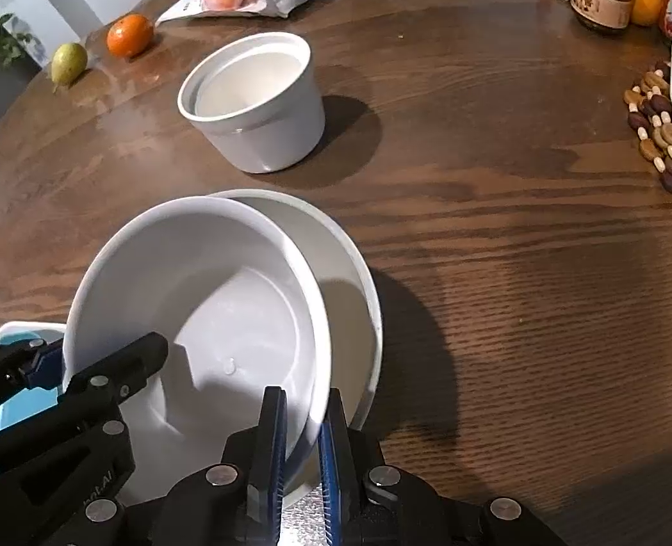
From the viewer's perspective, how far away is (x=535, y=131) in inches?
8.73

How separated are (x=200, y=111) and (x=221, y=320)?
0.14 meters

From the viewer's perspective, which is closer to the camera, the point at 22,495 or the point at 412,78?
the point at 22,495

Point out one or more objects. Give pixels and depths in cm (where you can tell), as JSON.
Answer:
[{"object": "deep white bowl", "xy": [260, 110], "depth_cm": 19.1}, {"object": "beaded trivet", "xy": [657, 142]}, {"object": "large white bowl", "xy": [215, 308], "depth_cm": 16.6}]

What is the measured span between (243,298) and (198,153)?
0.17m

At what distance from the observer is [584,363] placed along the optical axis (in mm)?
161

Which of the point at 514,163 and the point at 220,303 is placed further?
the point at 514,163

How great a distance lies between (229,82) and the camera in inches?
9.33

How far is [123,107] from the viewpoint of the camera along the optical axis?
0.35 m

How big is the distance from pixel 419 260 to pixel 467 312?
3.8 centimetres

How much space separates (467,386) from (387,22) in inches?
12.18

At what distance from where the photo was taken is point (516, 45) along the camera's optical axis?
0.855 ft

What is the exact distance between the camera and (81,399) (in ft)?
0.35

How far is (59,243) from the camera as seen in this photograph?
0.28m

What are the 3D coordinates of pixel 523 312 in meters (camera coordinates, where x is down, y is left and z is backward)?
(0.018, -0.093, -0.179)

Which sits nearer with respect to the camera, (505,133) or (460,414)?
(460,414)

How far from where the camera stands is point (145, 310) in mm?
159

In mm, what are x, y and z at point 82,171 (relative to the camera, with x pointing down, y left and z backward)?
(-104, 242, -317)
